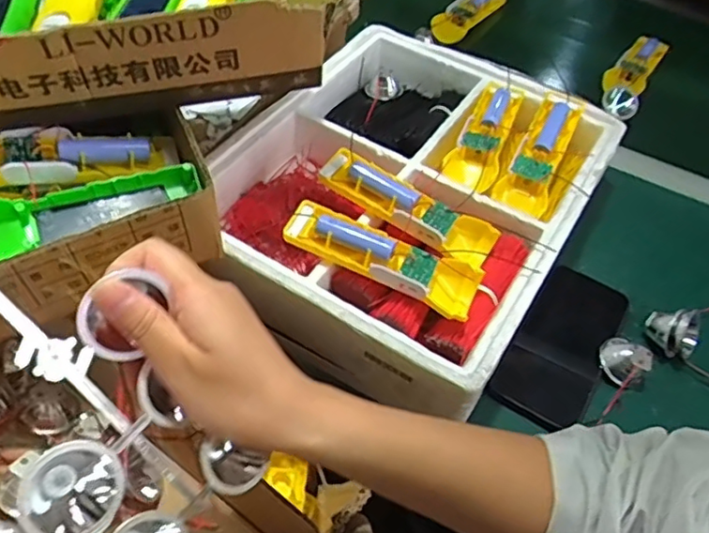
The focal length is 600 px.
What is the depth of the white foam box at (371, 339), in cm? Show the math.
Edge pixels: (474, 57), (305, 364)
Actual size: about 35.1 cm
Size in the image = sqrt((474 - 305)^2 + (364 - 57)^2) = 350 px
Depth = focal length * actual size / size in the image = 600 * 35.1 / 350 = 60.2 cm
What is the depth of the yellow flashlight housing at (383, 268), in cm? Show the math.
Edge pixels: (287, 221), (473, 299)
Actual size: about 16.9 cm
Size in the image = sqrt((473 - 287)^2 + (299 - 221)^2) = 202 px
Depth = focal length * actual size / size in the image = 600 * 16.9 / 202 = 50.2 cm
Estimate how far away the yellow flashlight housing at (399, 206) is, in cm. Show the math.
Edge pixels: (324, 164), (490, 252)
Actual size: about 16.7 cm
Size in the image = sqrt((490 - 324)^2 + (252 - 164)^2) = 188 px
Depth = focal length * actual size / size in the image = 600 * 16.7 / 188 = 53.3 cm
